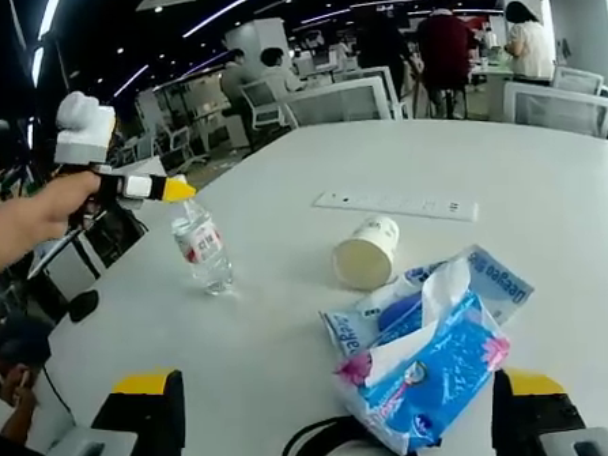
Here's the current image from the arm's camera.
I want the one farther from the camera, the spot at pixel (460, 140) or the spot at pixel (386, 400). Tell me briefly.
Answer:
the spot at pixel (460, 140)
I want the one farther from the camera, the spot at pixel (531, 230) or the spot at pixel (125, 104). Tell me briefly.
Answer:
the spot at pixel (125, 104)
I want the one farther from the camera, the spot at pixel (377, 10) or the spot at pixel (282, 380). Tell me briefly.
Answer:
the spot at pixel (377, 10)
Distance of the spot at pixel (403, 200) from the lens? Tell me briefly.
Answer:
Depth: 50 centimetres.
Please estimate how far the spot at pixel (531, 230) lies from the spot at pixel (282, 380). Tell me briefly.
Answer:
Just about 41 centimetres.
